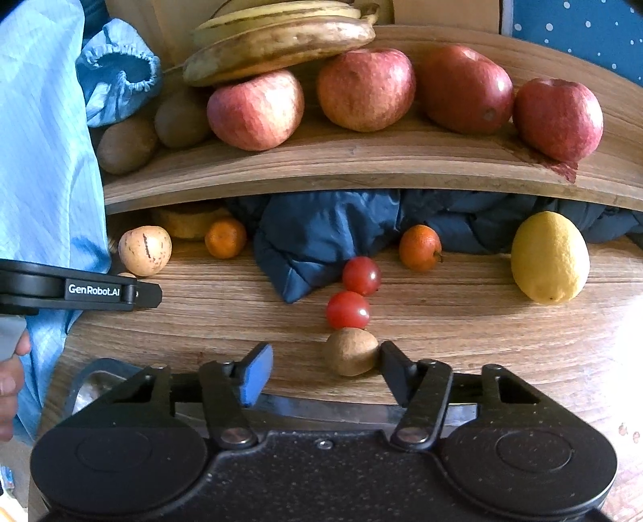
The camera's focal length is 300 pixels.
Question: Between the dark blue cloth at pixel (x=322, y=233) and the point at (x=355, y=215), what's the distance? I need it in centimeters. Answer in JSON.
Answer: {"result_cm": 2.3}

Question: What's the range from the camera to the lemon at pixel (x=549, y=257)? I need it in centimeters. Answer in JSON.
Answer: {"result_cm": 13.8}

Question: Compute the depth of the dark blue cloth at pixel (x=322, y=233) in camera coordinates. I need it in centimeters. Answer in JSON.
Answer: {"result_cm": 18.6}

